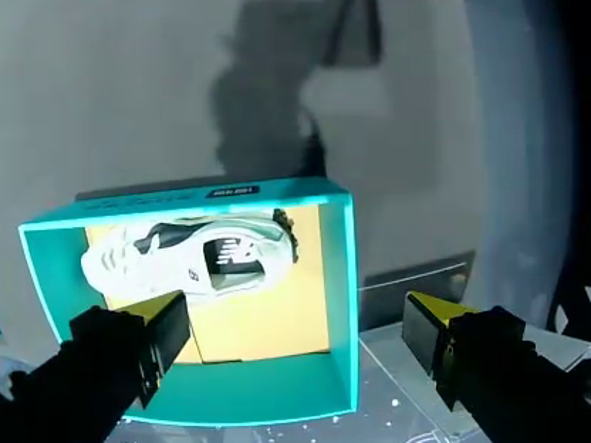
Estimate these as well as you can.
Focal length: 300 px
The camera is separated from the surface at (x=482, y=173) by 42.9 centimetres.
Comparing how far the surface at (x=385, y=213) and the surface at (x=208, y=300) are from the camera, the farther is the surface at (x=385, y=213).
The surface at (x=138, y=84) sits 33.6 centimetres from the camera.
Measured from the camera, the surface at (x=101, y=259) is 32.4 centimetres away.
